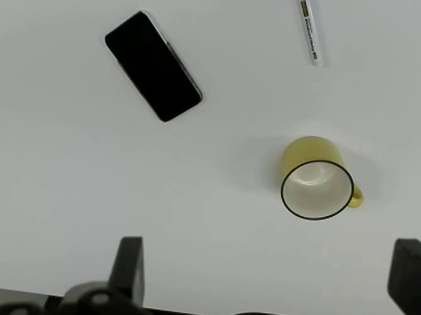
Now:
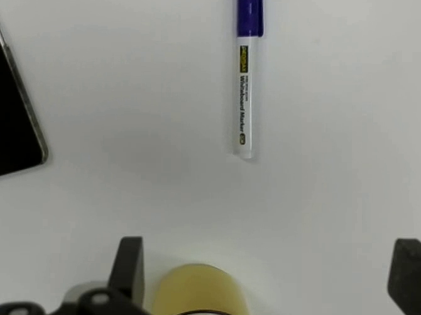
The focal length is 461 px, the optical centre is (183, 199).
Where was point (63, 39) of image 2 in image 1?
[196, 28]
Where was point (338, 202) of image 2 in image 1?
[389, 76]
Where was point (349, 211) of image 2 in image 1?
[398, 80]
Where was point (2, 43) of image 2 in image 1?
[165, 42]
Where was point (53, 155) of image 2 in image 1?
[206, 95]
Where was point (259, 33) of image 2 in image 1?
out of view
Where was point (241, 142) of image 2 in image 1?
[314, 58]
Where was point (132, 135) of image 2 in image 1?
[247, 71]
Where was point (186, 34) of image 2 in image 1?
[267, 2]
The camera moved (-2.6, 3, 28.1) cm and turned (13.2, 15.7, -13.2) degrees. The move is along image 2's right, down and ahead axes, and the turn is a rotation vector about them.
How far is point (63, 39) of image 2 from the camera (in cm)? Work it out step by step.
In image 1: (196, 28)
Lens distortion: small
Corrected for the turn = (196, 28) rotated by (-13.2, -15.7, 13.2) degrees = (97, 132)
Shift in y = 132 − 39 = 93 px
Pixels from centre = 132 − 199 = -67 px
Depth = (focal length × move down − pixels from centre × move ahead) ÷ shift = (461 × 3 − (-67) × 28.1) ÷ 93 = (1383 − (-1882.7)) ÷ 93 = 3265.7 ÷ 93 = 35.1 cm
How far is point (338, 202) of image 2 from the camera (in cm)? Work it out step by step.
In image 1: (389, 76)
Lens distortion: small
Corrected for the turn = (389, 76) rotated by (-13.2, -15.7, 13.2) degrees = (257, 221)
Shift in x = 257 − 338 = -81 px
Pixels from centre = 257 − 183 = 74 px
Depth = (focal length × move right − pixels from centre × move ahead) ÷ shift = (461 × (-2.6) − 74 × 28.1) ÷ (-81) = (-1198.6 − 2079.4) ÷ (-81) = -3278 ÷ (-81) = 40.5 cm
